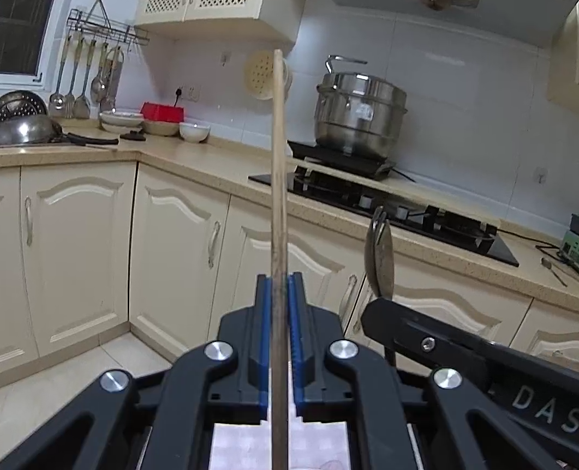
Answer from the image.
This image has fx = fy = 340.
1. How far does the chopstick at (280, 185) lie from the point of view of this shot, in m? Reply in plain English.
Roughly 0.140 m.
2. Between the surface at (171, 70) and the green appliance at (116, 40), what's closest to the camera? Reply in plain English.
This photo doesn't show any green appliance.
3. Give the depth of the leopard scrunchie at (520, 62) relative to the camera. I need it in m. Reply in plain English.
I can't see the leopard scrunchie here.
